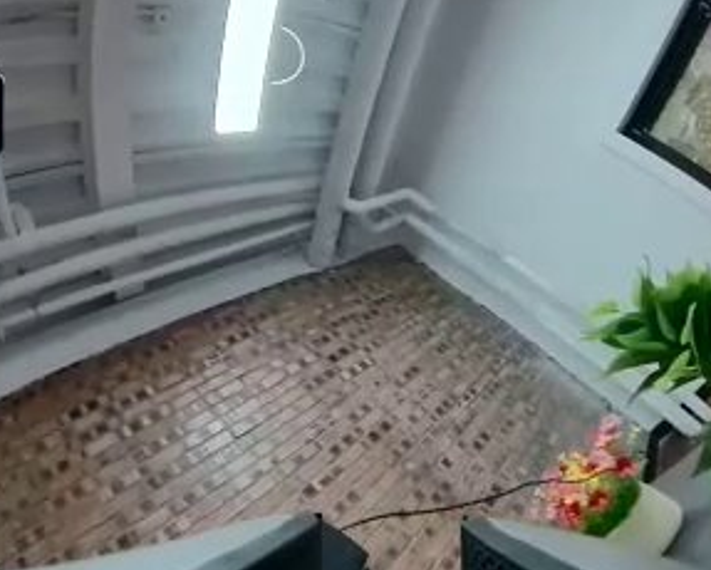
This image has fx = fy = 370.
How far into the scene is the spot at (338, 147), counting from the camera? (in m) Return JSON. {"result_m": 2.15}
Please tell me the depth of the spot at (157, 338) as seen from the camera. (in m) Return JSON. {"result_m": 1.69}
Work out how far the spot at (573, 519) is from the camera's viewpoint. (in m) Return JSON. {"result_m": 0.38}
